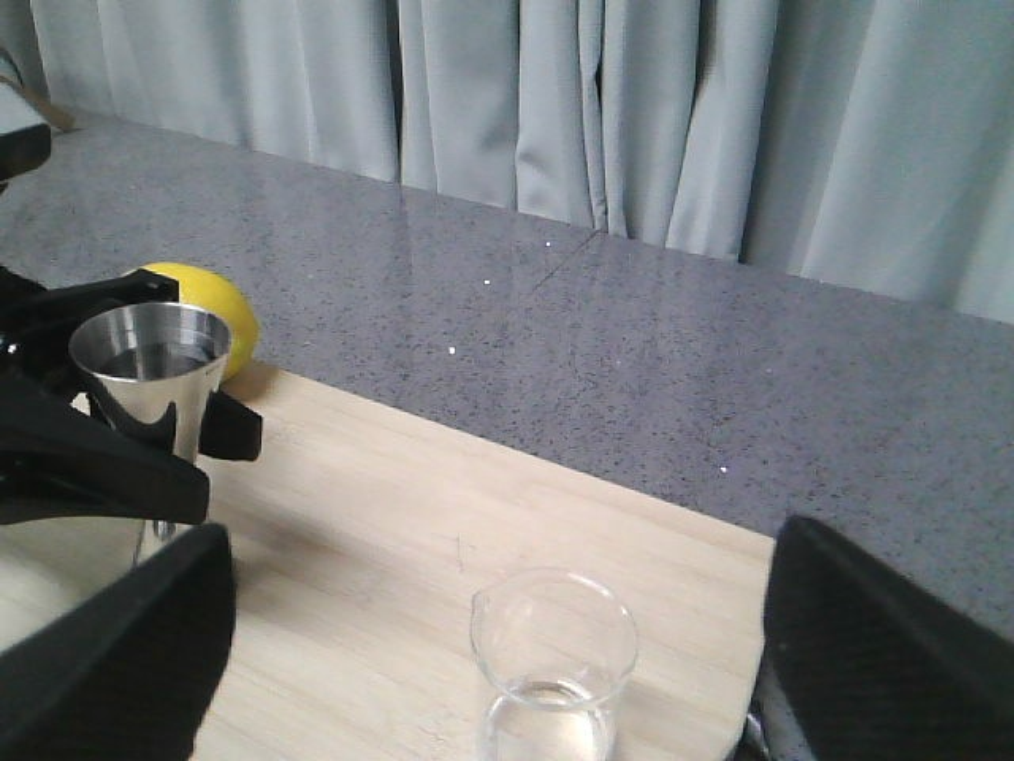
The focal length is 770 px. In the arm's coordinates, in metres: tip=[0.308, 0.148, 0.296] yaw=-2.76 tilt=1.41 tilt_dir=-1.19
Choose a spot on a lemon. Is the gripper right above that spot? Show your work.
Lemon: at (206, 289)
Where the gripper would land: below the image
Gap right in the image ~ -0.149 m
Gap up in the image ~ 0.272 m
Image right, in the arm's axes = (cos(yaw), sin(yaw)) = (cos(-2.76), sin(-2.76)) = (-0.928, -0.372)
Image up, in the arm's axes = (-sin(yaw), cos(yaw)) = (0.372, -0.928)
Move = gap right * image right + gap up * image up = -0.149 * (-0.928, -0.372) + 0.272 * (0.372, -0.928) = (0.239, -0.197) m
New position = tip + move = (0.308, 0.148) + (0.239, -0.197) = (0.547, -0.049) m
Distance to move = sqrt(0.239**2 + (-0.197)**2) = 0.310 m
Lined up (within 0.02 m)? 0.310 >= 0.02, so no
